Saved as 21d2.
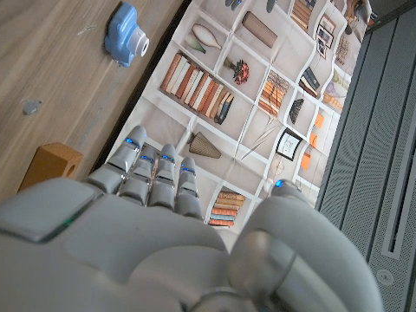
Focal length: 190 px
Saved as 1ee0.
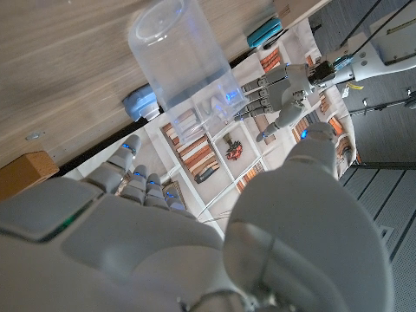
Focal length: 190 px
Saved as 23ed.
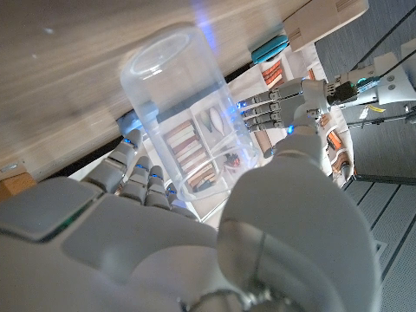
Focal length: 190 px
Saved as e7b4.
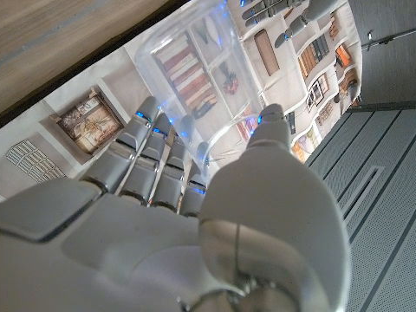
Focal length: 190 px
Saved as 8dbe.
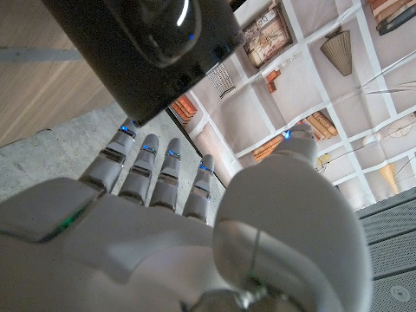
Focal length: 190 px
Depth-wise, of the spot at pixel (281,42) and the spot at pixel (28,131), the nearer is the spot at pixel (28,131).
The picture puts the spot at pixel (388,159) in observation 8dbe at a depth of 72.9 cm.
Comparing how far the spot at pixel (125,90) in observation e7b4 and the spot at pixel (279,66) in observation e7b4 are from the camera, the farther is the spot at pixel (279,66) in observation e7b4.
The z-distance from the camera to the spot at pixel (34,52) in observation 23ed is 6.8 cm.
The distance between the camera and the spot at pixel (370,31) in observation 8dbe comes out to 58.5 cm.
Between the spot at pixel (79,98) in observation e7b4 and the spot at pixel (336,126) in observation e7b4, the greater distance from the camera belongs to the spot at pixel (336,126) in observation e7b4.
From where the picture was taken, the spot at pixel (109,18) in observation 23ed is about 7.5 cm away.
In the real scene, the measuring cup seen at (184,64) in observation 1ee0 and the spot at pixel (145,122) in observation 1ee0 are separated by 58.5 cm, point to point.
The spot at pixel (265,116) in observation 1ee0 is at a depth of 91.8 cm.
